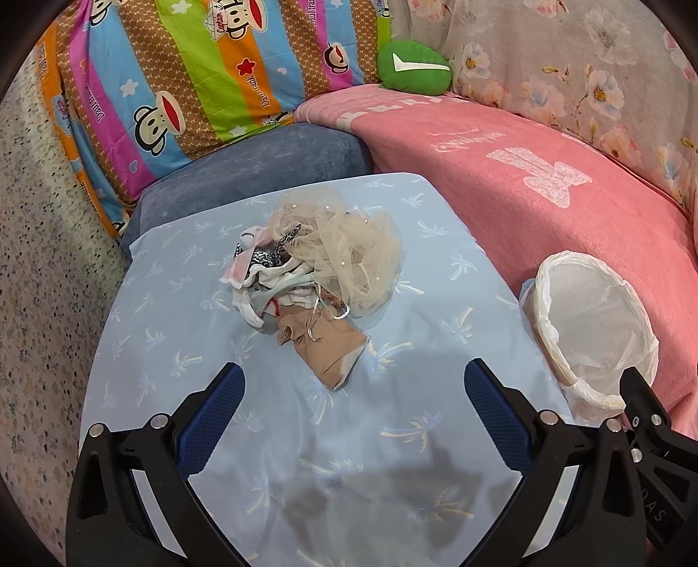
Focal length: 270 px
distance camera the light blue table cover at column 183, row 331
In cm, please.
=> The depth is 31.2 cm.
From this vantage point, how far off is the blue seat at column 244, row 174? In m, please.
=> Around 0.633 m.
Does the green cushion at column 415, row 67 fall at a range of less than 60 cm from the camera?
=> No.
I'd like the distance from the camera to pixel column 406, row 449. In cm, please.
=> Approximately 20.8 cm.
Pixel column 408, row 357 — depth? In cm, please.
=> Roughly 26.9 cm.
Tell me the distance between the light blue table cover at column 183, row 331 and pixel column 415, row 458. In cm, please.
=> 32.5 cm or so.
